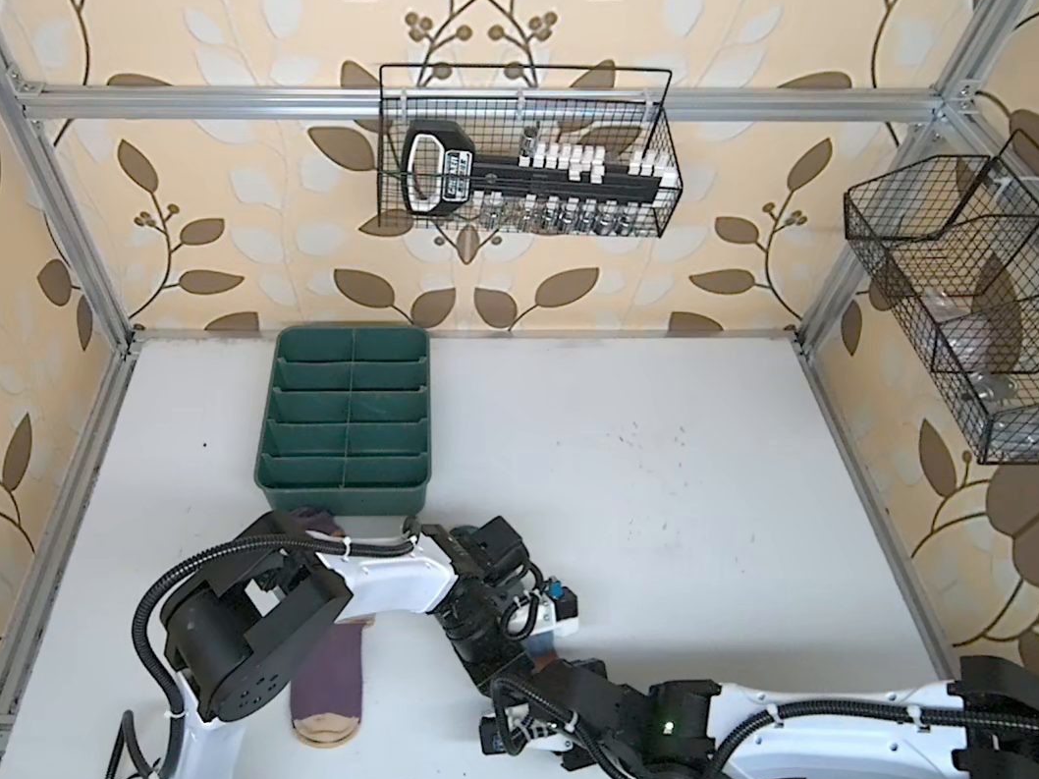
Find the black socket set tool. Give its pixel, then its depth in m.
(443, 173), 0.852 m
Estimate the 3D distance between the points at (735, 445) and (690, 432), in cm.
7.0
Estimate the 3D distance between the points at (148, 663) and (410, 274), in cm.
79.1
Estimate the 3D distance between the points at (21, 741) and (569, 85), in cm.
103.7
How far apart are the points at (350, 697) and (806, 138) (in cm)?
94.2
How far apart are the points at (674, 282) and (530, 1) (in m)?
0.513
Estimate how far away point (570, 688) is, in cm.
63.3
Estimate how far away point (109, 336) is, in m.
1.235
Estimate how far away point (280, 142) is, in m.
0.994
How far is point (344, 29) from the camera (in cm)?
87.6
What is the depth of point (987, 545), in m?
0.884
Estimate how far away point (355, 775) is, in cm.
81.3
